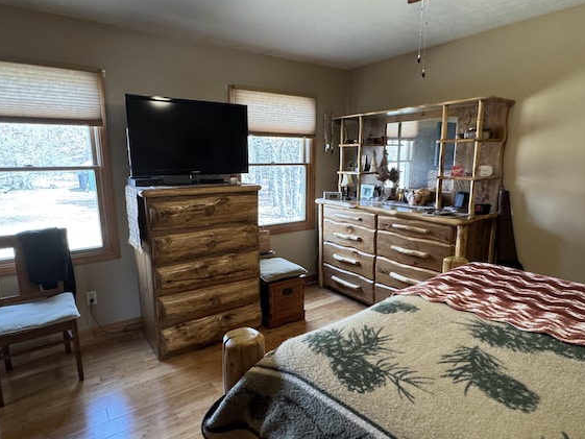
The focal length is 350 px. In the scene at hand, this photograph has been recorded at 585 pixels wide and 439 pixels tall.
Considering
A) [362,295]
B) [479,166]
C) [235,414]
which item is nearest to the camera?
[235,414]

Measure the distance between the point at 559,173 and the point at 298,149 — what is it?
2415 mm

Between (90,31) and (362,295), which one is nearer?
(90,31)

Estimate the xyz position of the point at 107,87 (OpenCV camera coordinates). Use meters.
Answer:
(-1.42, -1.02, 2.75)

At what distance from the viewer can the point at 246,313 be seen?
2896 mm

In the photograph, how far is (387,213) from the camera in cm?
313

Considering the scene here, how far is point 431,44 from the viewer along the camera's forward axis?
318 cm

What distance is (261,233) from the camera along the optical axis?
11.5ft

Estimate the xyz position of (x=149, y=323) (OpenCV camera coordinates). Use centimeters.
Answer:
(-112, 82, 273)

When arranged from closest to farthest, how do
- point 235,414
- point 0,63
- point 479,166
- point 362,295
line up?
point 235,414, point 0,63, point 479,166, point 362,295

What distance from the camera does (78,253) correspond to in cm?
278

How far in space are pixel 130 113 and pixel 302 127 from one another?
74.0 inches

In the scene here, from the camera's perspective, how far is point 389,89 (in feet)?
12.1

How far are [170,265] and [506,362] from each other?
2.11 meters

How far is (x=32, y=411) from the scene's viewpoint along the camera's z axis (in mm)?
2025

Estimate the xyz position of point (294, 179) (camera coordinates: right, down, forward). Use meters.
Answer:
(0.02, -0.45, 4.00)

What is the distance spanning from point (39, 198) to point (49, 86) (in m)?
0.82

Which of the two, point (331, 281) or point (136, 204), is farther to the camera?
point (331, 281)

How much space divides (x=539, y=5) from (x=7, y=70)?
360 centimetres

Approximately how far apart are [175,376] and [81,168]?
1727 millimetres

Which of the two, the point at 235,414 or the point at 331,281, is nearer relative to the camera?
the point at 235,414

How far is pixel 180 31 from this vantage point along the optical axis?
2881 millimetres

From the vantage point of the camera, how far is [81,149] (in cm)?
275
